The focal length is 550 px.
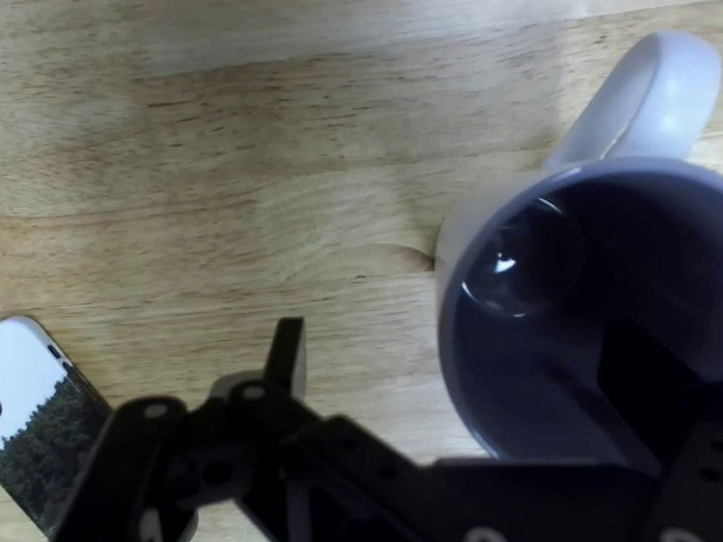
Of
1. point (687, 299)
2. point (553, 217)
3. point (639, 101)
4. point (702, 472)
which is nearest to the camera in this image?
point (702, 472)

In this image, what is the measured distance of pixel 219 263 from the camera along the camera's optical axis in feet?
0.88

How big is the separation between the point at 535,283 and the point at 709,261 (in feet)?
0.34

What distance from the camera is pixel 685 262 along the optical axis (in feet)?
0.54

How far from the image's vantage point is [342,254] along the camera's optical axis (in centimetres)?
26.2

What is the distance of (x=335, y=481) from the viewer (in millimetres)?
84

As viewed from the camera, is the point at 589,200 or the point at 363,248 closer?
the point at 589,200

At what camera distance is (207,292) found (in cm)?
27.0

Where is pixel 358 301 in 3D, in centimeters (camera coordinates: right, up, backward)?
(-0.2, -1.5, -26.6)

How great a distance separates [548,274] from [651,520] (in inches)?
7.33

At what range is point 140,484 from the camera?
8.8cm

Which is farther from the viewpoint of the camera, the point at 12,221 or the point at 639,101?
the point at 12,221

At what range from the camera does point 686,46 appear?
14.2 cm

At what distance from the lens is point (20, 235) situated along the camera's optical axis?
0.27 meters

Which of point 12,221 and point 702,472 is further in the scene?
point 12,221

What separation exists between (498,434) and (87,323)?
222 millimetres

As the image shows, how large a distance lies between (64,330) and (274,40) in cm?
17.8

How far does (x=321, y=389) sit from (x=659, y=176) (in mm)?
191

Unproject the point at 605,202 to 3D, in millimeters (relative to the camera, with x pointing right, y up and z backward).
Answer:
(93, 26, -213)

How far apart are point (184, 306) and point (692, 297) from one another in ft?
0.70

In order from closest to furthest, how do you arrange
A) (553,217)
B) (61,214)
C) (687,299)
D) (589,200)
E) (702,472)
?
(702,472)
(687,299)
(589,200)
(553,217)
(61,214)

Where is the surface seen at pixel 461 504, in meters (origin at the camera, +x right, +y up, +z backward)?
(0.014, -0.032, -0.076)

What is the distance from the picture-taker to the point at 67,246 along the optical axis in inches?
10.65
